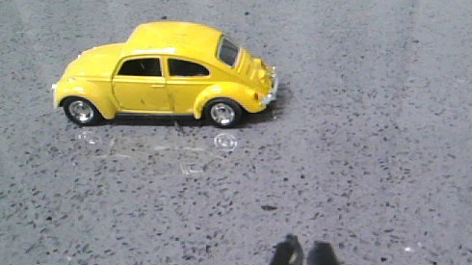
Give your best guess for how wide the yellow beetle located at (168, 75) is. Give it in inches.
roughly 1.9 in

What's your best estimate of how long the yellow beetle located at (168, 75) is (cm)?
roughly 10.6 cm

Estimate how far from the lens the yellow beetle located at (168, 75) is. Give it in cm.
roughly 22.4 cm

